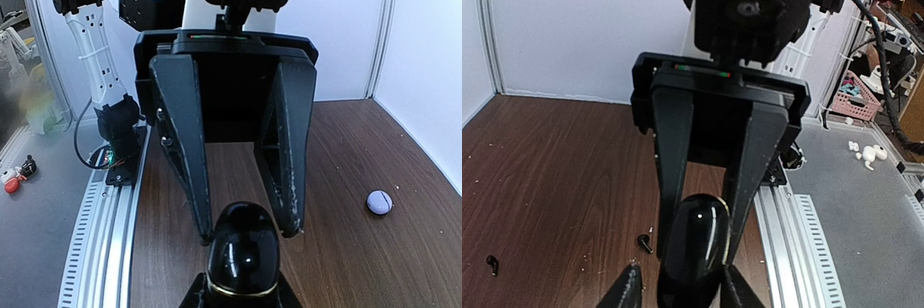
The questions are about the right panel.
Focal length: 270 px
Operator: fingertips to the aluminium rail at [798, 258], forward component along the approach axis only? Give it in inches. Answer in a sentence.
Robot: Along the tool axis, the aluminium rail at [798, 258] sits beyond the tool tip by 8.0 inches.
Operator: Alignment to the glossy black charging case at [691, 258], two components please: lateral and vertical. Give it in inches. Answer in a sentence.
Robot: The end effector points straight at the glossy black charging case at [691, 258] after shifting 0.2 inches to the right and 0.4 inches up.
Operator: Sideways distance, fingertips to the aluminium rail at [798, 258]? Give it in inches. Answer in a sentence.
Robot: In the left-right direction, the aluminium rail at [798, 258] is displaced from the claw by 7.7 inches to the right.
